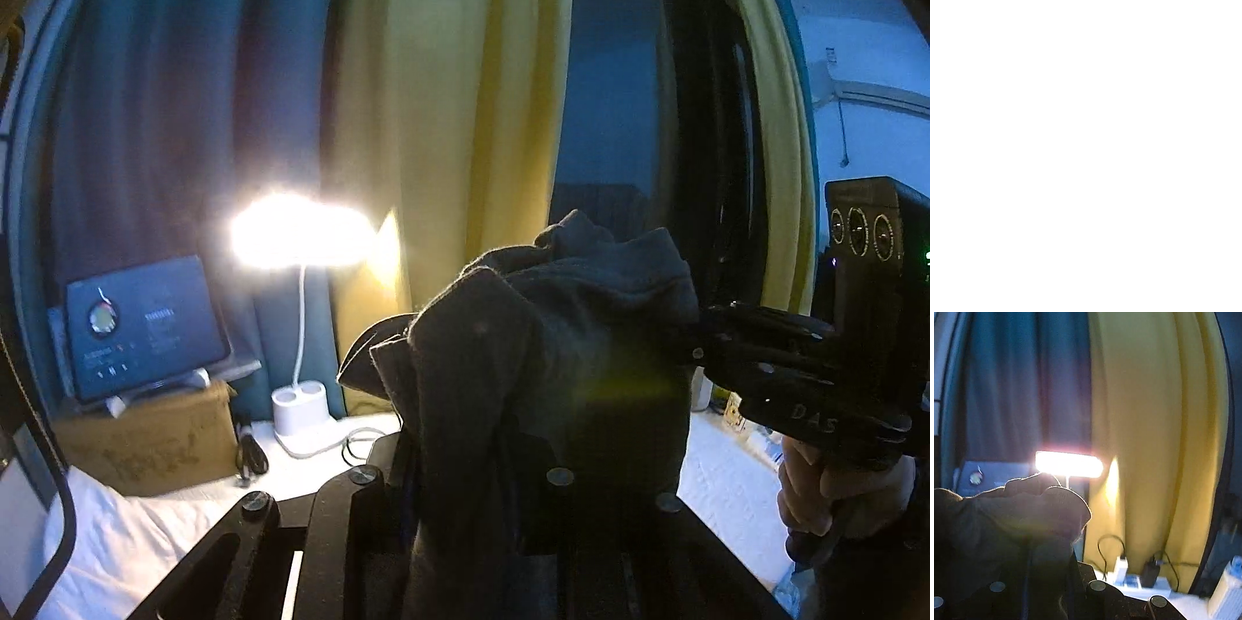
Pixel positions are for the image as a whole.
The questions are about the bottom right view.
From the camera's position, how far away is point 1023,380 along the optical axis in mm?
527

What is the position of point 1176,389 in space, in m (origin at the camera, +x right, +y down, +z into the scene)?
(0.219, -0.189, 0.428)

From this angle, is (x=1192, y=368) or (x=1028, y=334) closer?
(x=1192, y=368)

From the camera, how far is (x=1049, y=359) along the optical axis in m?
0.473

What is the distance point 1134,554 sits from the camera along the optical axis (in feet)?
1.659

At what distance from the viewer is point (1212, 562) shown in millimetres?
418

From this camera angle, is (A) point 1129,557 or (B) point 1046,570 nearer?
(B) point 1046,570

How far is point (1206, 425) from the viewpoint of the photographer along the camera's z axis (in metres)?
0.386

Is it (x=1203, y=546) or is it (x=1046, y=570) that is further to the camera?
(x=1203, y=546)

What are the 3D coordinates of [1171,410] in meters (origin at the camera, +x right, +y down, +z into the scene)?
(0.203, -0.135, 0.438)

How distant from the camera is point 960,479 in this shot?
0.540 m

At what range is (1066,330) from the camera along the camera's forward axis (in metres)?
0.436

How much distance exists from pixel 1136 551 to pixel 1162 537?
0.082 m

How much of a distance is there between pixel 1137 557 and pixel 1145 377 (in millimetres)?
460

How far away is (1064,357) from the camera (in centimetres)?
45.6

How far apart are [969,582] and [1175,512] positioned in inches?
19.04

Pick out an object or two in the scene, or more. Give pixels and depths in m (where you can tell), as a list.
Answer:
- white basket (1231, 593)
- garment (999, 528): 0.111 m

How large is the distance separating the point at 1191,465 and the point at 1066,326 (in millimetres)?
457
